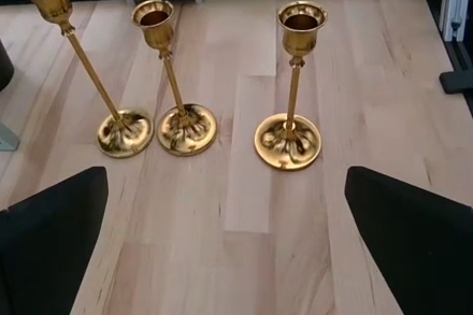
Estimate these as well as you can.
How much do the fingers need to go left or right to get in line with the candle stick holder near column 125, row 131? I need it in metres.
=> left 0.092 metres
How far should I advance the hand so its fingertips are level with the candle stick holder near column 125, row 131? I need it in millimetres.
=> 263 millimetres
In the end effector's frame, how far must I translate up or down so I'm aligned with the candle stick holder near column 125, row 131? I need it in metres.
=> down 0.083 metres
